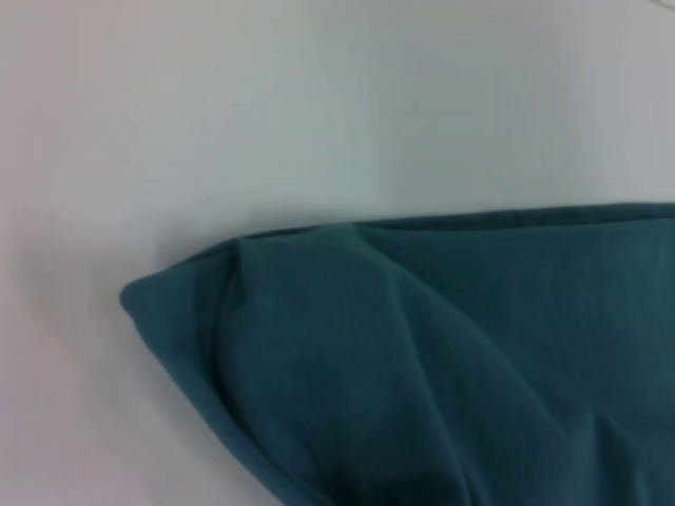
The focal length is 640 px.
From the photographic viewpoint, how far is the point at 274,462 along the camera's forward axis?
207 millimetres

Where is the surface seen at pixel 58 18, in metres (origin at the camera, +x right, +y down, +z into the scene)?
(-0.089, -0.078, 0.212)

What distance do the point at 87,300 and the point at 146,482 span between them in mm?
57

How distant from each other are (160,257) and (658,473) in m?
0.219

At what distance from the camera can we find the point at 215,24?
0.779ft

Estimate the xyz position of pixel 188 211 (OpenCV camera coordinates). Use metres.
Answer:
(-0.048, -0.016, 0.216)

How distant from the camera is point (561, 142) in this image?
0.306 m

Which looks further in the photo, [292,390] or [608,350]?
[608,350]

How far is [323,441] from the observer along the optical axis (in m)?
0.214

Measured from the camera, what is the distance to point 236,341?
8.11 inches

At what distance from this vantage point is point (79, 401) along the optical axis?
189 mm

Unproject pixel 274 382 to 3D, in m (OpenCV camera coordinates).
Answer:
(-0.018, 0.041, 0.209)

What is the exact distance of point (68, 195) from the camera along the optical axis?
7.89 inches

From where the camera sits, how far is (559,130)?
1.010 feet

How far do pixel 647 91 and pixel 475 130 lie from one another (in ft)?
0.416

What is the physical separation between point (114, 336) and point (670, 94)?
12.52 inches

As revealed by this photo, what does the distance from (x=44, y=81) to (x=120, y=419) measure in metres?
0.108

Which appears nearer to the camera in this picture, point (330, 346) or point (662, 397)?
point (330, 346)

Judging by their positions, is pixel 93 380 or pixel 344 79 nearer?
pixel 93 380

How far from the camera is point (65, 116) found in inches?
8.10

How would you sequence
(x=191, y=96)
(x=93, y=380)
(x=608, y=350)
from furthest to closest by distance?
(x=608, y=350)
(x=191, y=96)
(x=93, y=380)

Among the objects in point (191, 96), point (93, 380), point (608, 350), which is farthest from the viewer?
point (608, 350)

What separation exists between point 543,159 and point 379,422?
15.2 cm
